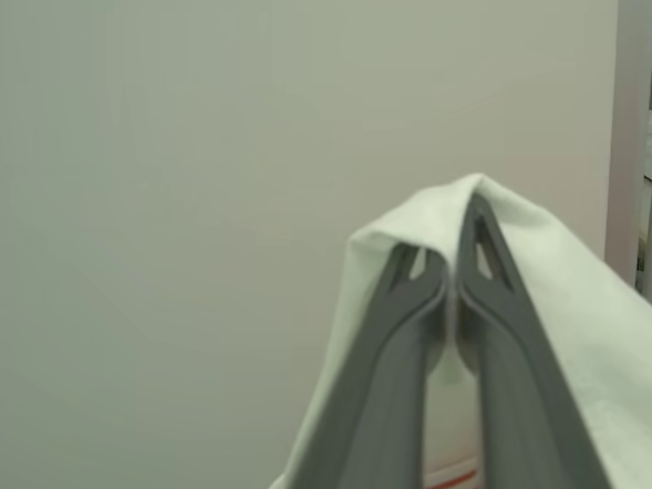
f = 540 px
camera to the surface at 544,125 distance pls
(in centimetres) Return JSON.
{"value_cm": 36.9}
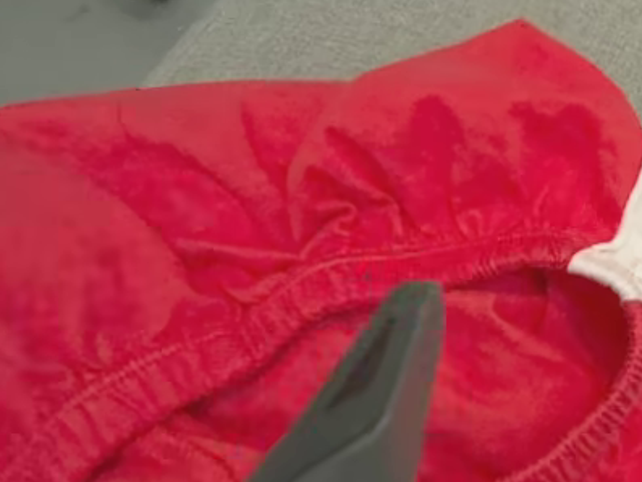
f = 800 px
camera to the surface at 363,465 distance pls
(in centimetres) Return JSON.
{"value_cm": 8.1}
